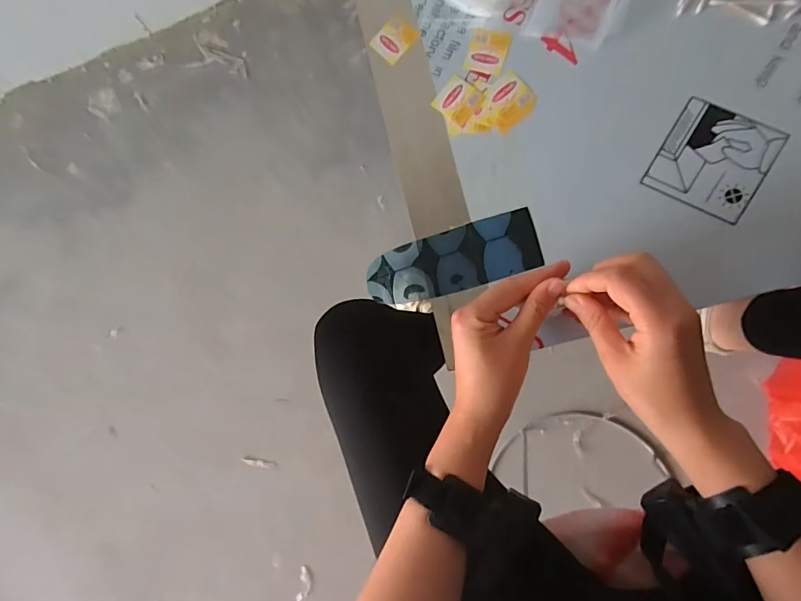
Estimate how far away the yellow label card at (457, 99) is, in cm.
44.1
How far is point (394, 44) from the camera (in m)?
0.456
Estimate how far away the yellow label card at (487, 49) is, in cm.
43.9
